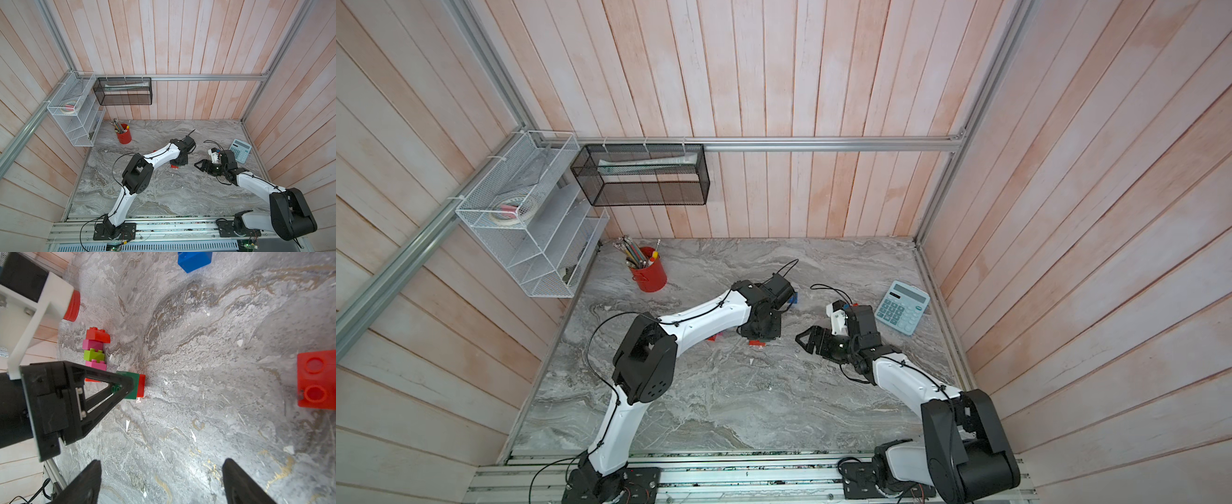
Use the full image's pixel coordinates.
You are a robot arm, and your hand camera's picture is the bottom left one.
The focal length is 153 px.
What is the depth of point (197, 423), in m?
0.167
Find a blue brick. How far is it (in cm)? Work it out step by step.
Location: (194, 256)
Edges: (177, 259), (211, 259)
Span in pixels = 211 - 177 = 34 px
Actual span ~ 3.7 cm
Depth = focal length * actual span / span in pixels = 153 * 3.7 / 34 = 16.7 cm
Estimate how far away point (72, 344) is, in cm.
49.9
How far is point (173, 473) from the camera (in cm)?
18.5
